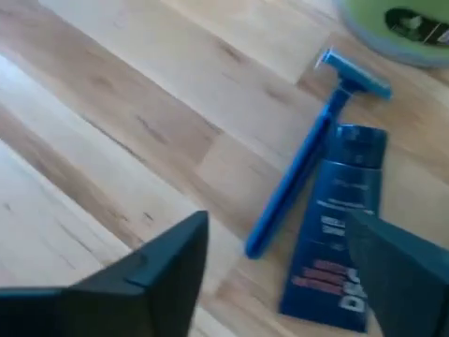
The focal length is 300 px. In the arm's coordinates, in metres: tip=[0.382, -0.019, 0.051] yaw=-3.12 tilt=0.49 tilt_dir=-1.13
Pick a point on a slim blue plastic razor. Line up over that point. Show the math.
Slim blue plastic razor: at (309, 164)
Going straight down, the gripper lands at: (295, 211)
Offset right in the picture ≈ 0.009 m
Offset up in the picture ≈ 0.026 m
Picture right, in the arm's axes = (cos(yaw), sin(yaw)) = (cos(-3.12), sin(-3.12)) = (-1.000, -0.022)
Picture up, in the arm's axes = (-sin(yaw), cos(yaw)) = (0.022, -1.000)
Move = offset right · picture right + offset up · picture up = 0.009 · (-1.000, -0.022) + 0.026 · (0.022, -1.000) = (-0.008, -0.026) m
New position = tip + move = (0.382, -0.019) + (-0.008, -0.026) = (0.374, -0.045) m
Length of the move = √((-0.008)² + (-0.026)²) = 0.027 m
Lined up before the move (within 0.02 m)? 0.027 ≥ 0.02, so no
